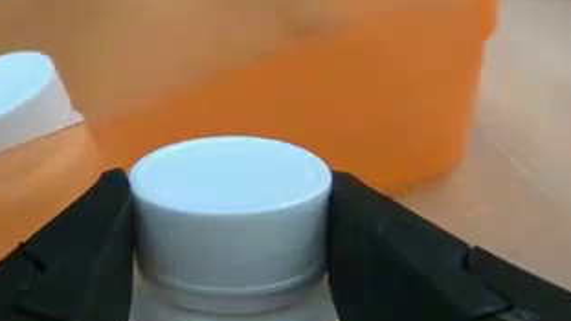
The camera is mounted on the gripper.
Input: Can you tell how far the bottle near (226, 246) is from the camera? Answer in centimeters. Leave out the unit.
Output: 9.2
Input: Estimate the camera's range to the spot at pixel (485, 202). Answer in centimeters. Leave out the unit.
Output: 19.0
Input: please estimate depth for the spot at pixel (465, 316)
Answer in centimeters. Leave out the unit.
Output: 6.6
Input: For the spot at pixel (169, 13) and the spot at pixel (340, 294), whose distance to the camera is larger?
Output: spot at pixel (169, 13)
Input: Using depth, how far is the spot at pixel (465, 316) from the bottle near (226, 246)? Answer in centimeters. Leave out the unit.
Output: 3.8
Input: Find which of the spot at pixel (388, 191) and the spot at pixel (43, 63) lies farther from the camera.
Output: spot at pixel (388, 191)
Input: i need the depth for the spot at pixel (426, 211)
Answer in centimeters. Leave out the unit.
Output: 19.0
